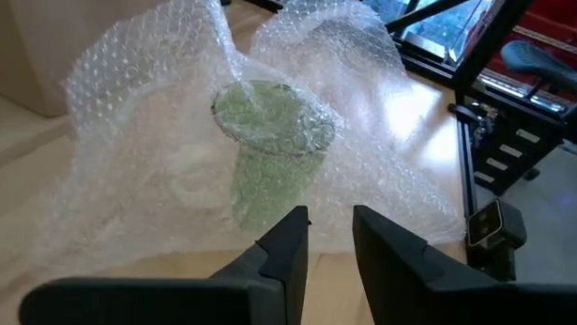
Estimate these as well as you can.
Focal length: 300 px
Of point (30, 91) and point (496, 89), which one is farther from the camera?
point (496, 89)
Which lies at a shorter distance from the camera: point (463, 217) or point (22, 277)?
point (22, 277)
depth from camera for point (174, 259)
about 9.3 in
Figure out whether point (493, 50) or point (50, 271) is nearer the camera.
point (50, 271)
